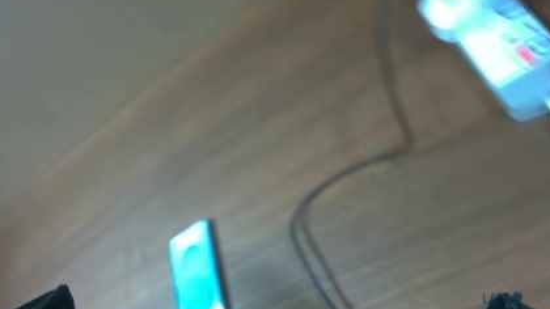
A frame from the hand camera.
What's the z-distance of the spot at (169, 215) from the camera? Answer in meters. Round it.
about 0.62 m
Estimate the camera's range to the spot at (142, 142). Answer in meters. Round it.
about 0.73 m
Is the spot at (356, 206) less than 0.32 m out from the lens?
no
If you measured straight from the spot at (469, 122) to the spot at (356, 206) with a ruler, what would you get? Answer in meters. Round it.
about 0.14 m
